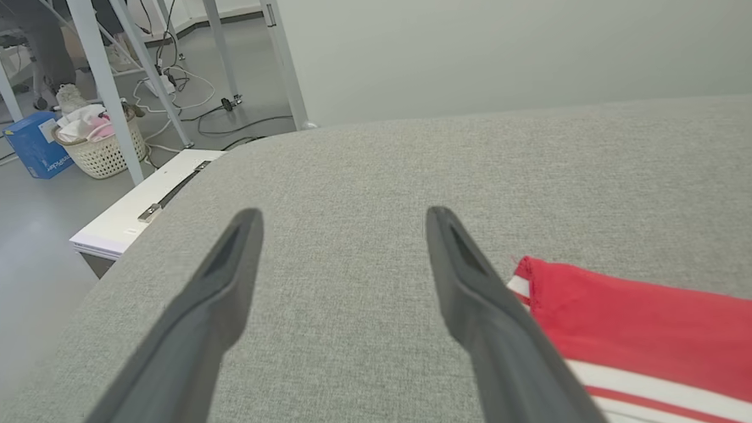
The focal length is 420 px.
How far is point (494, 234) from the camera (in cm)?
27.2
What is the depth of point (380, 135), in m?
0.43
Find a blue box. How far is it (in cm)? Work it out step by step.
Pixel: (43, 154)
Edge pixels: (25, 117), (56, 174)
Span in pixels = √((56 - 25)² + (174 - 117)²) = 65 px
Physical span ≈ 22.6 cm
Depth = focal length · physical span / span in pixels = 420 · 22.6 / 65 = 146.0 cm
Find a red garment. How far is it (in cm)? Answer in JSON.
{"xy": [714, 364], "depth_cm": 16.8}
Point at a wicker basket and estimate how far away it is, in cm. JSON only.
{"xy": [96, 154], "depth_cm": 133.6}
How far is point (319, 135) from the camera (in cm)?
47.6
